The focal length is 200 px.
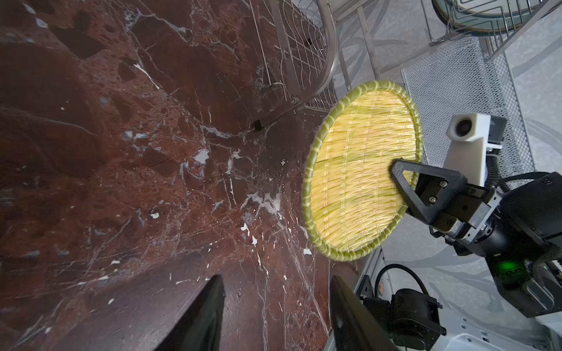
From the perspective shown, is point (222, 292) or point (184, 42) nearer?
point (222, 292)

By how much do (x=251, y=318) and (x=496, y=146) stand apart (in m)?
0.35

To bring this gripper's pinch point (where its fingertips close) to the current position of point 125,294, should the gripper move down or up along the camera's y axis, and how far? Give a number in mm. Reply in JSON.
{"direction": "down", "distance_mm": 38}

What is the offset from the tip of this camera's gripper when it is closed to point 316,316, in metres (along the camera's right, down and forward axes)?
(0.065, 0.179, 0.247)

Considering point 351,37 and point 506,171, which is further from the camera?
point 351,37

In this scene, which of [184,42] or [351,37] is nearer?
[184,42]

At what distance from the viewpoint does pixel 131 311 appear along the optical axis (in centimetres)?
15.6

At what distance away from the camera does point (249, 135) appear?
0.30 meters

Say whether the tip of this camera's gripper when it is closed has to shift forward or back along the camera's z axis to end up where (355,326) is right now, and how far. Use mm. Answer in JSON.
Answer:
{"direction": "back", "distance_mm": 29}

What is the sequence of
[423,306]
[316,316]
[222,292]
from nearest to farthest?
[222,292], [316,316], [423,306]

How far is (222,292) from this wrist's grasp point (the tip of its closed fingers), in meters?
0.03

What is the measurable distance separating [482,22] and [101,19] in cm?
50.0

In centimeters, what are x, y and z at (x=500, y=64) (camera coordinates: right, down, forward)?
(54.0, -25.3, 48.3)

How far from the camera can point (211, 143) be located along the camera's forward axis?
0.24 m

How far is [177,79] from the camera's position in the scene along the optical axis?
227 mm

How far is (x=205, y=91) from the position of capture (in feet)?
0.83

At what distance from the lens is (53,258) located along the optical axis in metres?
0.13

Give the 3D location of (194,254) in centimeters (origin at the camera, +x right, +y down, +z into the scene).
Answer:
(-8.8, 7.7, 20.3)

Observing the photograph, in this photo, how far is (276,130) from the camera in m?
0.36

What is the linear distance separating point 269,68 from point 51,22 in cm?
29.1

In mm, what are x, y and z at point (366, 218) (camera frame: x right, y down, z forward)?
(103, 48, 233)

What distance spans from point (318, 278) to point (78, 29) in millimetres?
432

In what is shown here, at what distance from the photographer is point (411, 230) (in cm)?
66.1

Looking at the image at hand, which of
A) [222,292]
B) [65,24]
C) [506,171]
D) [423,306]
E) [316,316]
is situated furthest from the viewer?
[506,171]

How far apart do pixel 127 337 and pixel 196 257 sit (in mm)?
71

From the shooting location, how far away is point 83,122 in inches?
6.16

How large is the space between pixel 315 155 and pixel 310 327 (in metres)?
0.30
